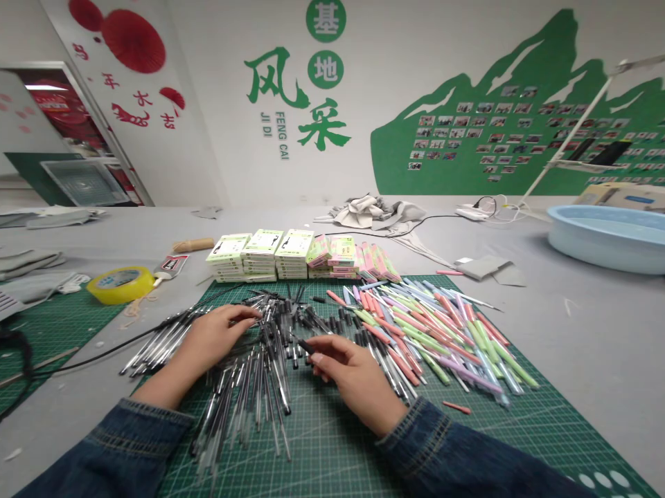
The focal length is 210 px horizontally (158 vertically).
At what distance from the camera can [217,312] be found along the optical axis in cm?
33.0

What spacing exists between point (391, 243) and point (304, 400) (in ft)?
1.962

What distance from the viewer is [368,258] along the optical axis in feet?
1.900

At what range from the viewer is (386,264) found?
0.559 meters

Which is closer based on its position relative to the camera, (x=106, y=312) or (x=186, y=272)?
(x=106, y=312)

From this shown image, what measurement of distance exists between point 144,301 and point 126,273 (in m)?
0.138

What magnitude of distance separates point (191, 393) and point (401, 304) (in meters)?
0.398

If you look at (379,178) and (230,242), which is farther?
(379,178)

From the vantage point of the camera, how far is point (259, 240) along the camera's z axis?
1.819 feet

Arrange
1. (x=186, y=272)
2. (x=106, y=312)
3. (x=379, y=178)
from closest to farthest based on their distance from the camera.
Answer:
1. (x=106, y=312)
2. (x=186, y=272)
3. (x=379, y=178)

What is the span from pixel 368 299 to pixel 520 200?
1.238 m

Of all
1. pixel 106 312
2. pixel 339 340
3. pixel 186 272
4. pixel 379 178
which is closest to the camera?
pixel 339 340

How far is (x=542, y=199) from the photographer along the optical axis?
1206 millimetres

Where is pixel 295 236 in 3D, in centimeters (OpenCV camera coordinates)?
(-10.4, -4.8, 60.1)

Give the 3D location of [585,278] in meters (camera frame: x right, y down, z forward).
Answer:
(0.701, 0.106, 0.604)

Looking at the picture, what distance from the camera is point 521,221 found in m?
0.999

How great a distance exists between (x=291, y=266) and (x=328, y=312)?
0.560 ft

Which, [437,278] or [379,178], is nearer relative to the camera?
[437,278]

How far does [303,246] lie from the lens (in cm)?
53.9

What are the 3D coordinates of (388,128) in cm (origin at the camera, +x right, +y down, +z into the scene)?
(65.5, -186.1, 249.9)

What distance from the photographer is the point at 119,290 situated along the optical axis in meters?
0.481

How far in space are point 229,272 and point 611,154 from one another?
1458mm

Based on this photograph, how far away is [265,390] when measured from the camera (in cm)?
31.0
